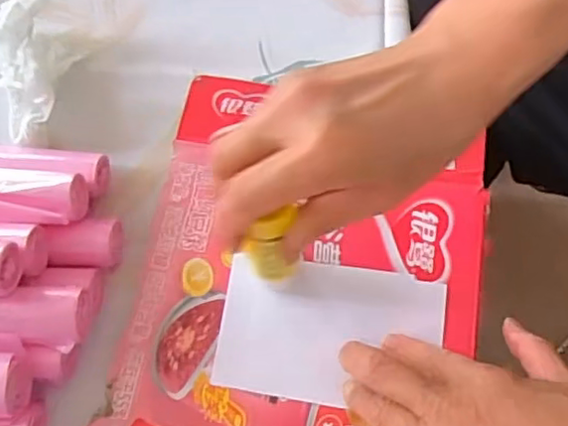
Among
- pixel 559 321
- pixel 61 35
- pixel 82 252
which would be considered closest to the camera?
pixel 82 252

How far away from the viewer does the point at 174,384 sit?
353 mm

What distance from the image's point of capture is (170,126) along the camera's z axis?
42.1 cm

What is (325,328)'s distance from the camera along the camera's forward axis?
1.215 ft

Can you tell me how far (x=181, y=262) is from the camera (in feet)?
1.252

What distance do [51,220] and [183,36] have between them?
6.79 inches

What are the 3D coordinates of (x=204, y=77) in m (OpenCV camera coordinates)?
(-0.055, -0.093, 0.431)

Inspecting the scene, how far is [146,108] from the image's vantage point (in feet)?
1.401

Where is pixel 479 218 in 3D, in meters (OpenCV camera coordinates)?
(0.120, 0.004, 0.389)

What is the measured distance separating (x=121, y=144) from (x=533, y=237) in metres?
0.637

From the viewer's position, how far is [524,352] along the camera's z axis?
326 mm

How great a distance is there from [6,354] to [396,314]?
8.48 inches

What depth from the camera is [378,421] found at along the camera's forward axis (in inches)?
11.77

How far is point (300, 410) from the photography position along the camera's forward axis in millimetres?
348

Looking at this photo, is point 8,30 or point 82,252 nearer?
point 82,252

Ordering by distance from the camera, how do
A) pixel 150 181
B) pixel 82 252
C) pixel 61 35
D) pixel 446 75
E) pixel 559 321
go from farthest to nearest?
pixel 559 321 → pixel 61 35 → pixel 150 181 → pixel 82 252 → pixel 446 75

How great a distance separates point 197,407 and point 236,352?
3.7cm

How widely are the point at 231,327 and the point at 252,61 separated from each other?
189mm

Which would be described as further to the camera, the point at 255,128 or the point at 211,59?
the point at 211,59

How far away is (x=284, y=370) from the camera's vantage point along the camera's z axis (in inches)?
14.12

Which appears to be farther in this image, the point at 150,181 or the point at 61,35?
the point at 61,35

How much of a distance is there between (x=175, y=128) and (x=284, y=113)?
0.191 metres

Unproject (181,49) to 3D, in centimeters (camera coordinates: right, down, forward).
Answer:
(-7.3, -11.6, 44.6)
